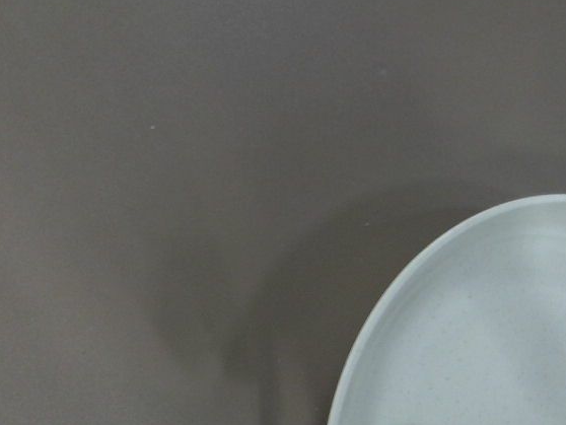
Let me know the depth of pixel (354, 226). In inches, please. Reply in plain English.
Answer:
Pixel (354, 226) sits 7.1 inches from the camera.
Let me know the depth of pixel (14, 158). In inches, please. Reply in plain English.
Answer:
Pixel (14, 158) sits 6.1 inches from the camera.
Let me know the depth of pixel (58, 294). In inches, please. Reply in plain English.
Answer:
Pixel (58, 294) sits 6.1 inches from the camera.
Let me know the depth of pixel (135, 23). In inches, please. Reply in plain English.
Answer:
Pixel (135, 23) sits 6.7 inches from the camera.
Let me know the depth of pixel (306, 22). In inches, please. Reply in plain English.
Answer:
Pixel (306, 22) sits 7.3 inches from the camera.
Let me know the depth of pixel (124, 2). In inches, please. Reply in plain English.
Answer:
Pixel (124, 2) sits 6.7 inches from the camera.
